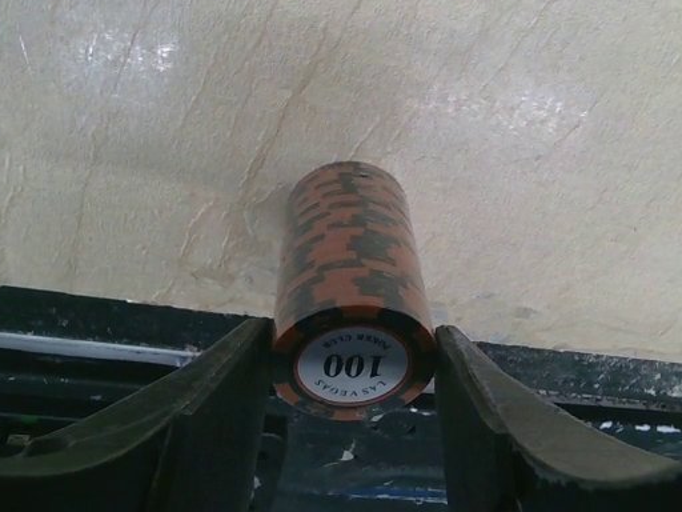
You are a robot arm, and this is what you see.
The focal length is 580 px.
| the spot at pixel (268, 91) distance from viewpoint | 16.2 centimetres |
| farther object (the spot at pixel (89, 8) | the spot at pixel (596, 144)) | the spot at pixel (596, 144) |
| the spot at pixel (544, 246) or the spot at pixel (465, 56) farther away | the spot at pixel (544, 246) |
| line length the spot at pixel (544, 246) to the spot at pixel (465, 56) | 7.8 centimetres |
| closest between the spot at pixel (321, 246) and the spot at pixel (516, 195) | the spot at pixel (321, 246) |
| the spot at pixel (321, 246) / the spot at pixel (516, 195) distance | 7.8 centimetres |
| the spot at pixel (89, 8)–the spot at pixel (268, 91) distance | 4.8 centimetres |
